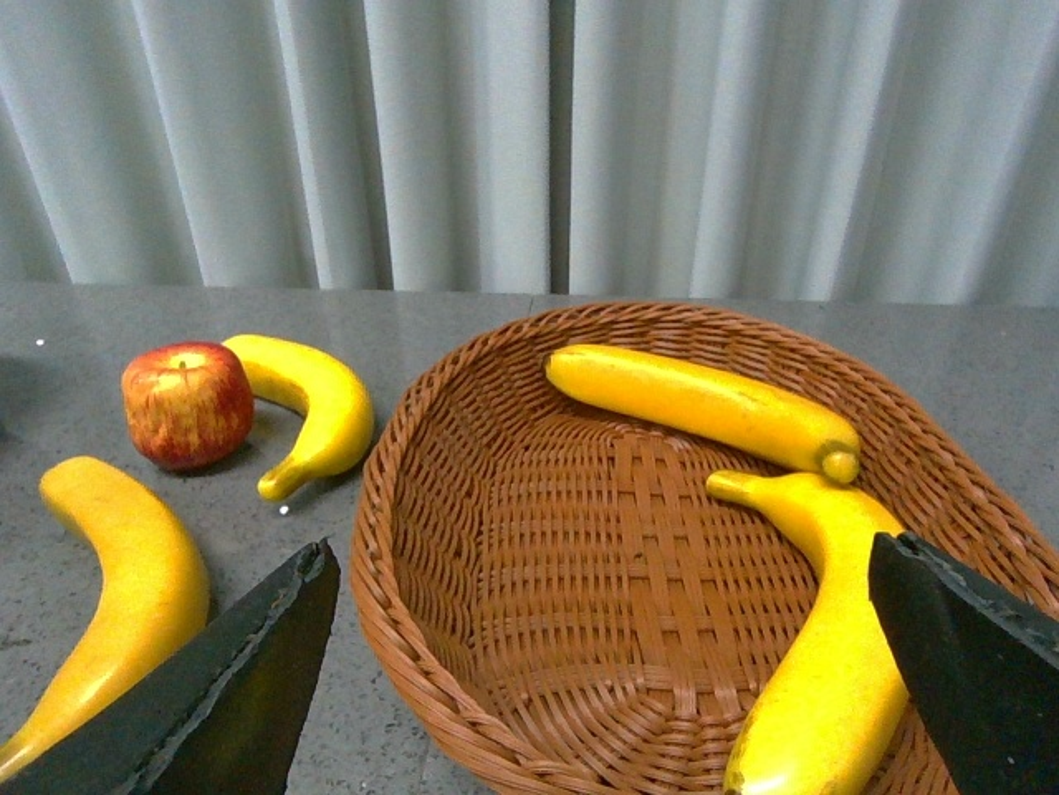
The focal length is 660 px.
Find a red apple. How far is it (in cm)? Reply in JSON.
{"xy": [186, 390], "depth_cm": 35.6}
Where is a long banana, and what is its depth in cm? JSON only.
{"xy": [752, 414], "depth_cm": 34.3}
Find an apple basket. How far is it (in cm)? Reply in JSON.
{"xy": [579, 620], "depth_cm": 27.3}
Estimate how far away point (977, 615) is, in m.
0.078
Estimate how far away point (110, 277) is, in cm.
66.0
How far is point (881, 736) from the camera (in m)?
0.189
